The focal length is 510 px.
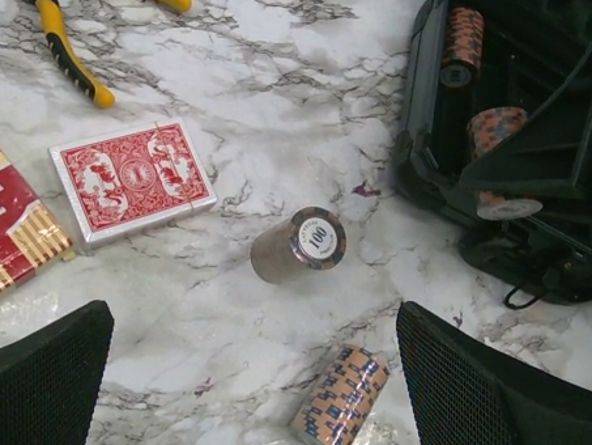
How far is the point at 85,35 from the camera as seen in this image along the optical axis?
14.19 inches

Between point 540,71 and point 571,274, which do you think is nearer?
point 571,274

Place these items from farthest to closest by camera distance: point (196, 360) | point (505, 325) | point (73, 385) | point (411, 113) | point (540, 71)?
point (540, 71), point (505, 325), point (411, 113), point (196, 360), point (73, 385)

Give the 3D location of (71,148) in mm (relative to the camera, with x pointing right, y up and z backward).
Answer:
(-140, 46, -315)

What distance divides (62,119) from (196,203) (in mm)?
105

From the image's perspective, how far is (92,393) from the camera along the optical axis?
0.426 ft

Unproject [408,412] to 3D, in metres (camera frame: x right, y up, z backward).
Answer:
(0.085, -0.144, -0.383)

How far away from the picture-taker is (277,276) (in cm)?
34.7

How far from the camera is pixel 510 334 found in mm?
448

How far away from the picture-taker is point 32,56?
0.340 meters

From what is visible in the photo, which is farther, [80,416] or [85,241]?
[85,241]

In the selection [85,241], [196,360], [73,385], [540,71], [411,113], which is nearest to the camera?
[73,385]

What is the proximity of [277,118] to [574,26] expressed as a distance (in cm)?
32.8

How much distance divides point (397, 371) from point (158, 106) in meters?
0.265

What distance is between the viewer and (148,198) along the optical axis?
1.071 feet

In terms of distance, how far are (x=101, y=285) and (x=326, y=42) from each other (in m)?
0.282

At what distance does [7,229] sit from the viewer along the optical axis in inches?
11.16

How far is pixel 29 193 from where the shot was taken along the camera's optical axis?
295 millimetres

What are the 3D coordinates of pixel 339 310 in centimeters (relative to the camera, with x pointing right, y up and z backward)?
(3.2, -6.6, -38.3)

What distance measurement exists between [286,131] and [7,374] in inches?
13.31

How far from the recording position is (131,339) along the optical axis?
31.4 cm

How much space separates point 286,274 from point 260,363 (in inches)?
2.60
